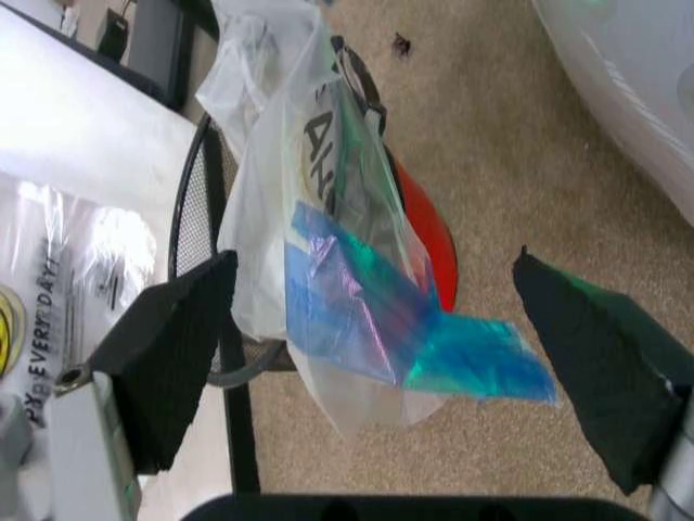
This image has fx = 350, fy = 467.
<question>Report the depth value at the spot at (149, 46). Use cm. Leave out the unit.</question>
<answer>100.9</answer>
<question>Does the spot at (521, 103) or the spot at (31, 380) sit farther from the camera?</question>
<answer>spot at (521, 103)</answer>
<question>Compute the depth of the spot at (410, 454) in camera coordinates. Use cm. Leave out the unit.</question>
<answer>44.9</answer>
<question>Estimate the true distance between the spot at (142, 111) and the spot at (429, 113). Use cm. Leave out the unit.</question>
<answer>57.4</answer>
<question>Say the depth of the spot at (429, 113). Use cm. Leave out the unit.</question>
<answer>51.7</answer>
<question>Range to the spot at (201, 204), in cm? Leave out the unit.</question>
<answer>71.8</answer>
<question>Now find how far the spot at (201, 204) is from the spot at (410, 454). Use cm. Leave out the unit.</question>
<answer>53.7</answer>
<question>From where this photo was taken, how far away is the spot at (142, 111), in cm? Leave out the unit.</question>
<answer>71.1</answer>
